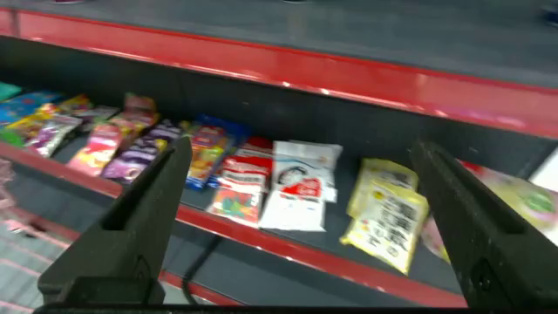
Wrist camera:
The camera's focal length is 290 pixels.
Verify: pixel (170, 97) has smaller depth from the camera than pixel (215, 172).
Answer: No.
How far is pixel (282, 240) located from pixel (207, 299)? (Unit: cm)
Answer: 52.2 cm.
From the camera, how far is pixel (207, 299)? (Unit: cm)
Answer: 95.2 cm.
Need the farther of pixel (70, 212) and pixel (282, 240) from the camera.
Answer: Pixel (70, 212).
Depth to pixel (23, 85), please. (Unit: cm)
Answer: 110.9 cm.
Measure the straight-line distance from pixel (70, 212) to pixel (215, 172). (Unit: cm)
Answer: 82.7 cm.
